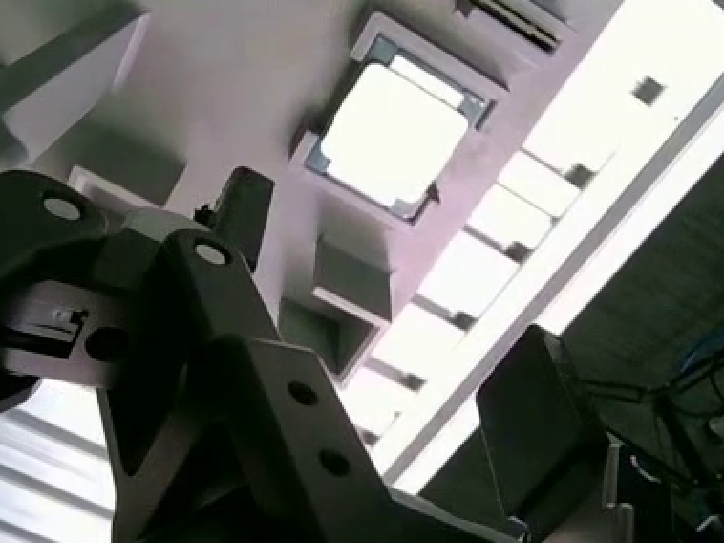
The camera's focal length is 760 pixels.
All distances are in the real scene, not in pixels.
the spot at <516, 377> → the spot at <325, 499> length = 8.5 centimetres
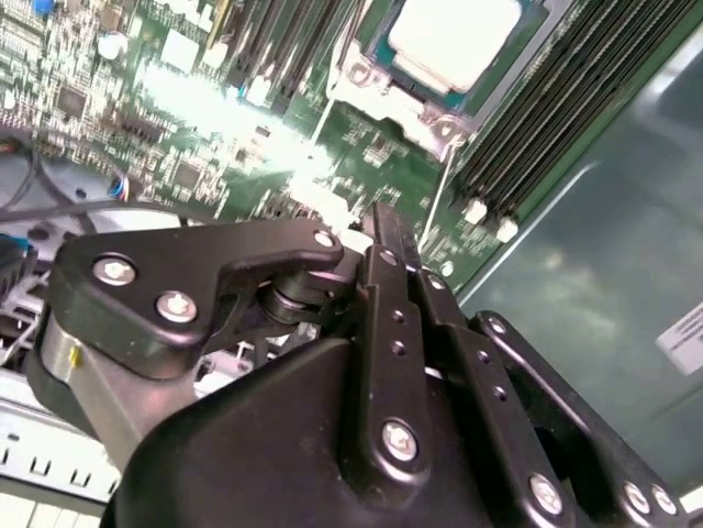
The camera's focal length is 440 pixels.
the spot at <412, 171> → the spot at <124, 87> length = 14.0 centimetres
